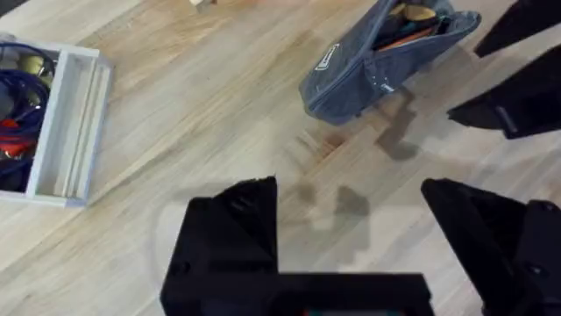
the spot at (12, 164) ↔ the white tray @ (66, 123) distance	7.0 centimeters
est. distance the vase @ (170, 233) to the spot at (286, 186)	no vase in this image
